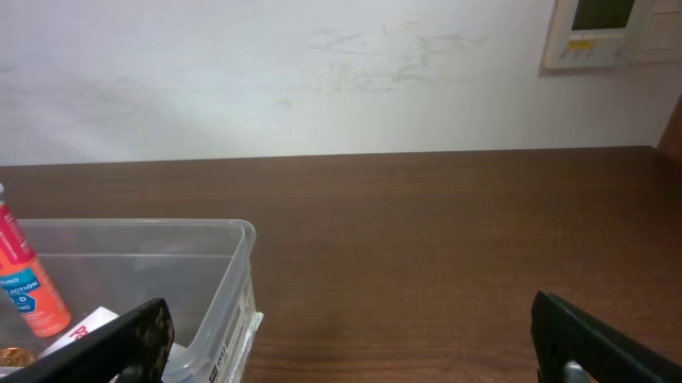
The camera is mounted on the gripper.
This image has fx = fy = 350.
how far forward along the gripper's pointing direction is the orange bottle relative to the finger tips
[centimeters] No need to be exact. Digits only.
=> 15
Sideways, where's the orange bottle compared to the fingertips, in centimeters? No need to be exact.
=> 25 to the left
